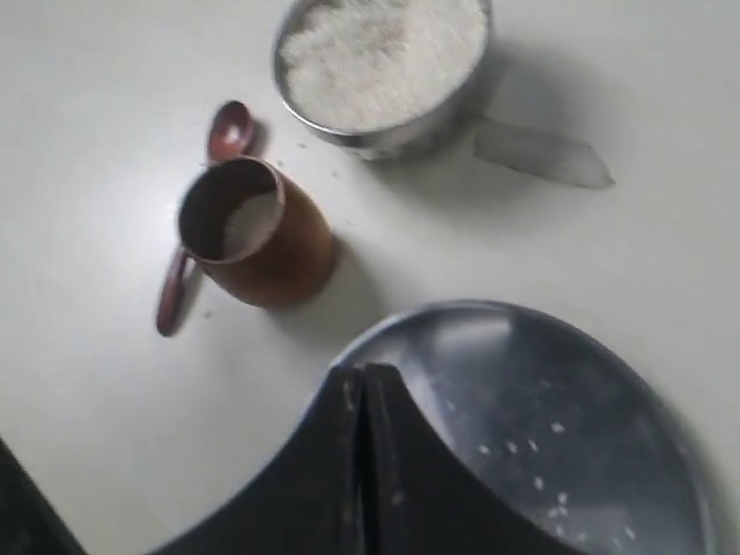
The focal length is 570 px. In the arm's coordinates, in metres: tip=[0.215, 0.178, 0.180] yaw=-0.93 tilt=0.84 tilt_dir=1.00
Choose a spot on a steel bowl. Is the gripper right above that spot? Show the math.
Steel bowl: at (422, 132)
Spot straight below the gripper: (500, 467)
Gap right in the picture ≈ -0.022 m
Gap up in the picture ≈ 0.174 m
Picture right, in the arm's axes = (cos(yaw), sin(yaw)) = (cos(-0.93), sin(-0.93)) = (0.598, -0.802)
Picture up, in the arm's axes = (-sin(yaw), cos(yaw)) = (0.802, 0.598)
Move = gap right × picture right + gap up × picture up = -0.022 × (0.598, -0.802) + 0.174 × (0.802, 0.598) = (0.126, 0.122) m
New position = tip + move = (0.215, 0.178) + (0.126, 0.122) = (0.341, 0.300) m
Distance to move = √(0.126² + 0.122²) = 0.175 m
Lined up (within 0.02 m)? 0.175 ≥ 0.02, so no
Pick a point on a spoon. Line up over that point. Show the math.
Spoon: at (229, 141)
Spot straight below the gripper: (500, 467)
Gap right in the picture ≈ -0.186 m
Gap up in the picture ≈ 0.234 m
Picture right, in the arm's axes = (cos(yaw), sin(yaw)) = (cos(-0.93), sin(-0.93)) = (0.598, -0.802)
Picture up, in the arm's axes = (-sin(yaw), cos(yaw)) = (0.802, 0.598)
Move = gap right × picture right + gap up × picture up = -0.186 × (0.598, -0.802) + 0.234 × (0.802, 0.598) = (0.076, 0.289) m
New position = tip + move = (0.215, 0.178) + (0.076, 0.289) = (0.291, 0.467) m
Distance to move = √(0.076² + 0.289²) = 0.299 m
Lined up before the move (within 0.02 m)? 0.299 ≥ 0.02, so no
